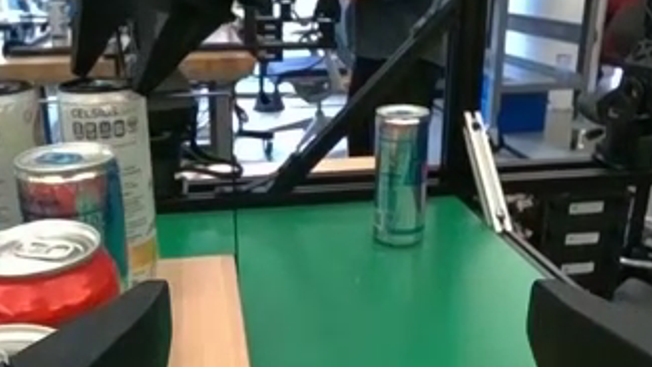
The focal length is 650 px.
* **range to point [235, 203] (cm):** 79
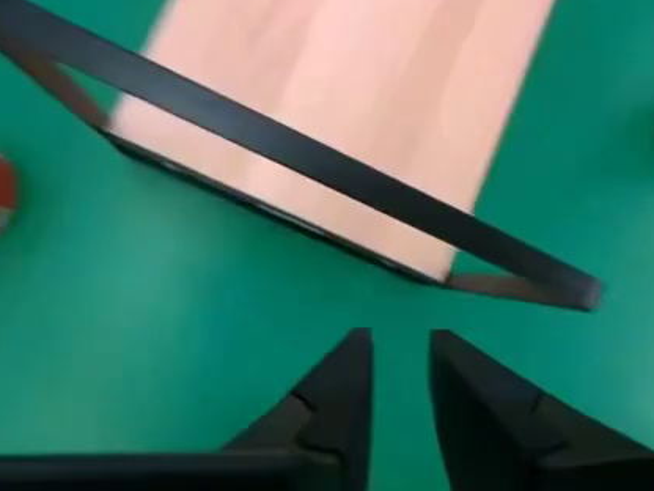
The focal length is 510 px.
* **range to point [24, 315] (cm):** 28
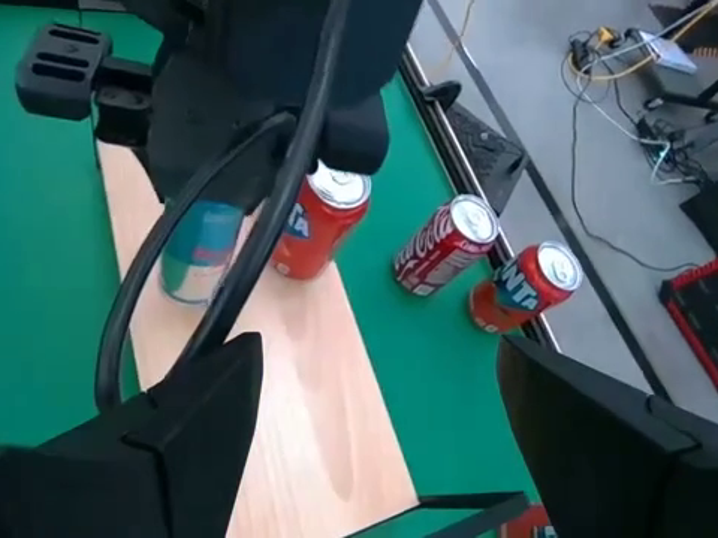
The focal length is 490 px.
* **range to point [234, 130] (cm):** 19
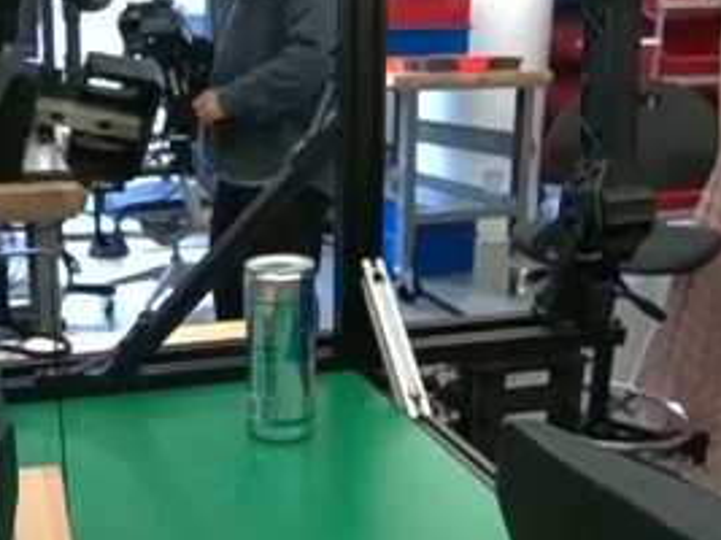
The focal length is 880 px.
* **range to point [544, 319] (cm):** 100
